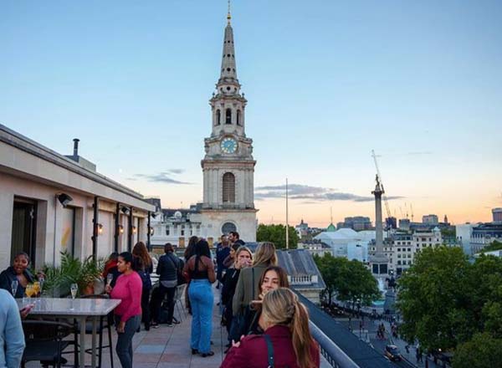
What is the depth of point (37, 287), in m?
6.48
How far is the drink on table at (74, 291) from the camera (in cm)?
680.5
